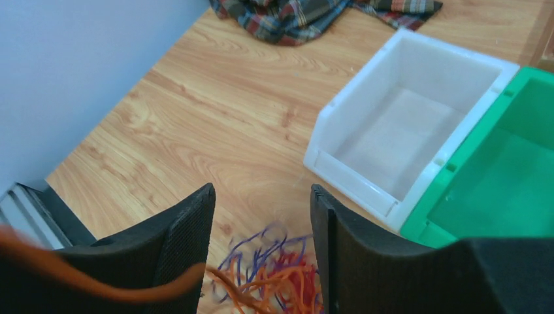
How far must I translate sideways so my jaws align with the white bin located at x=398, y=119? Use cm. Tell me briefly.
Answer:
Something like 15.8 cm to the right.
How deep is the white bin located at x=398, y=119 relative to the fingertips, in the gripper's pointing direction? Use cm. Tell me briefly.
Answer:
That'd be 17.5 cm.
